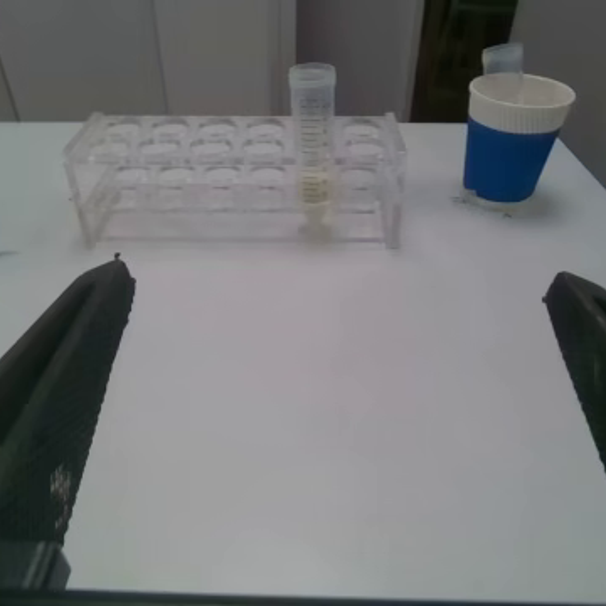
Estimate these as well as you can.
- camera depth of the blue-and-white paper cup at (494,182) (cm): 44.2
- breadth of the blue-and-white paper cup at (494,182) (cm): 6.4
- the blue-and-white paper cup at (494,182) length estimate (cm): 10.4
